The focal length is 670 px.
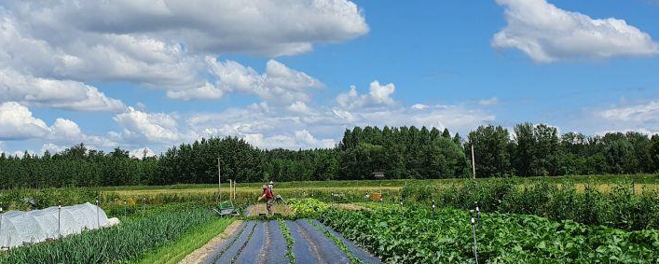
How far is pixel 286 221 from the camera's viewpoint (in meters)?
31.1

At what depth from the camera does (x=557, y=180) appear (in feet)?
197

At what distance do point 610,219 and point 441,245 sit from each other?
849 centimetres

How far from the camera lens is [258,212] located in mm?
35813

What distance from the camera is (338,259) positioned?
16147 mm

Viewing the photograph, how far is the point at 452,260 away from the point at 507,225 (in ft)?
19.2

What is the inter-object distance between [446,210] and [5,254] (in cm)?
1614

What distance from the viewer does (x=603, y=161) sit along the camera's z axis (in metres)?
84.0

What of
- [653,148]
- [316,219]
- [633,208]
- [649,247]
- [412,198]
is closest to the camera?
[649,247]

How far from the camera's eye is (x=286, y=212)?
116 feet

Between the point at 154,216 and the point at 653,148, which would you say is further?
the point at 653,148

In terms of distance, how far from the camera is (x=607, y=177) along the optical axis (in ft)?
194

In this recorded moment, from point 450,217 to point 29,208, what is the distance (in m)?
19.7

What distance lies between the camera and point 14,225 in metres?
19.0

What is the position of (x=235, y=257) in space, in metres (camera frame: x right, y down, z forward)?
(-2.39, 3.14, 16.83)

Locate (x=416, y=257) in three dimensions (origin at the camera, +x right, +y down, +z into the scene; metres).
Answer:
(1.72, 2.54, 14.02)

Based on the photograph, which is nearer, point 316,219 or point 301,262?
point 301,262

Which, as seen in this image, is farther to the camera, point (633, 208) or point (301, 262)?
point (633, 208)

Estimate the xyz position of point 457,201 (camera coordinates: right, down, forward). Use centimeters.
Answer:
(619, 339, 3410)

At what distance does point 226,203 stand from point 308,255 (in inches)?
896

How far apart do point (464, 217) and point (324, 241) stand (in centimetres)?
450

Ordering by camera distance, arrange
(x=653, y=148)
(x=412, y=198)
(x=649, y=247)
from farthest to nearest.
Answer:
(x=653, y=148), (x=412, y=198), (x=649, y=247)

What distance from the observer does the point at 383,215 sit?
23693mm
